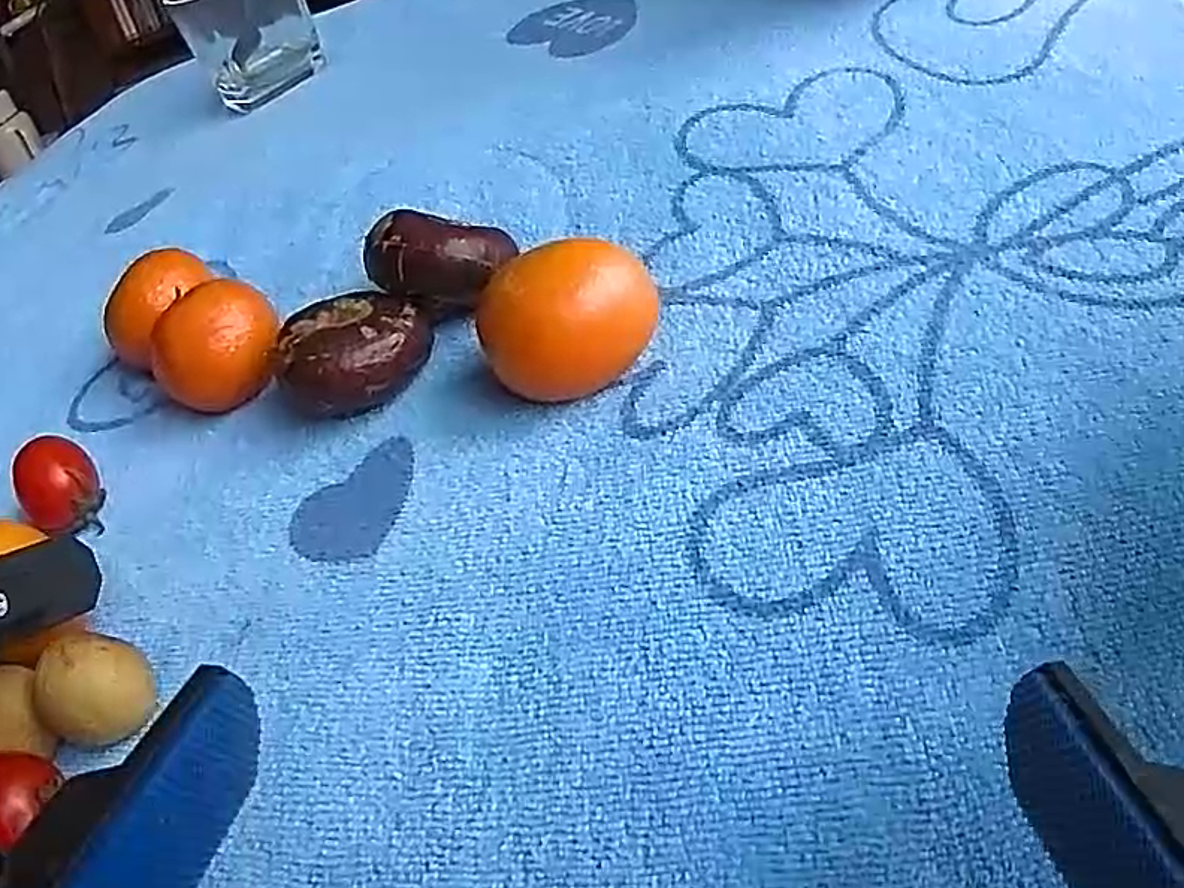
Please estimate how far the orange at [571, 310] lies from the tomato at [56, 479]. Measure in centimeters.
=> My estimate is 14.9 cm.
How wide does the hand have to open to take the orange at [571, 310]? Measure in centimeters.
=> Best guess: 4.1 cm.
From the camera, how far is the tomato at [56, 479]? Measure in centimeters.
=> Depth: 21.5 cm.
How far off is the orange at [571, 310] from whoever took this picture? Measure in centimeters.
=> 19.9 cm from the camera.
